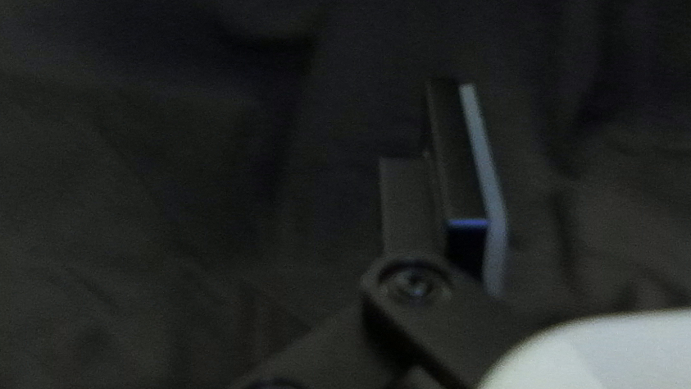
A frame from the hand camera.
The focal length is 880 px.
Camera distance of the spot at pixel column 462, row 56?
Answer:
198 millimeters
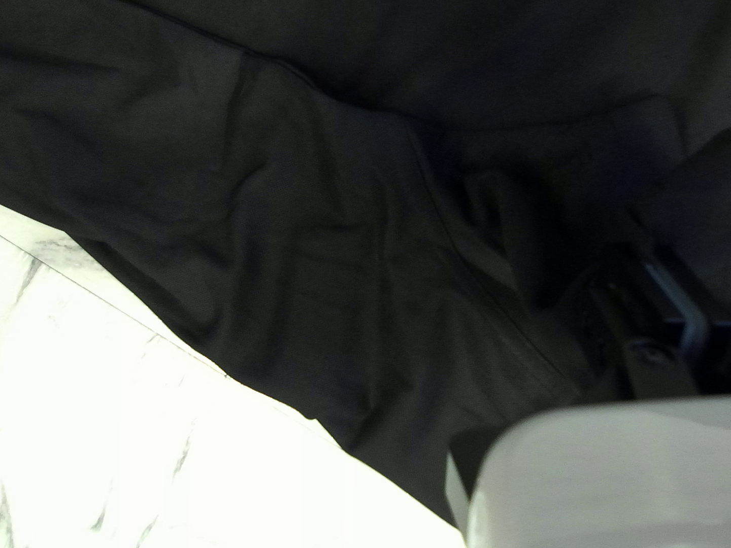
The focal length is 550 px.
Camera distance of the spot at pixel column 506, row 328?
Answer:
224 millimeters
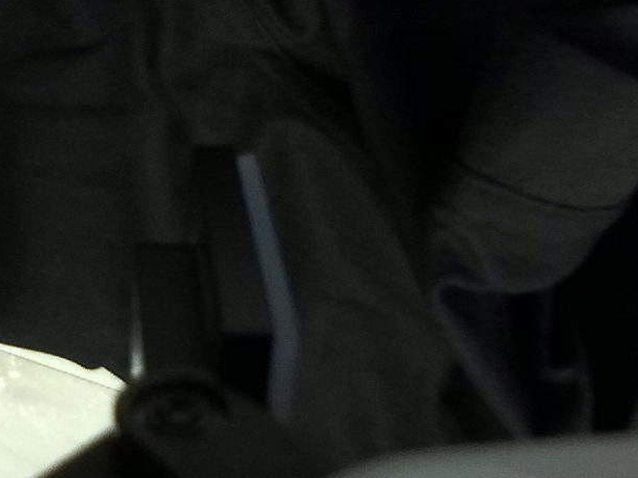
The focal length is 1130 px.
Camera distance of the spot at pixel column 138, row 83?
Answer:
299 millimeters
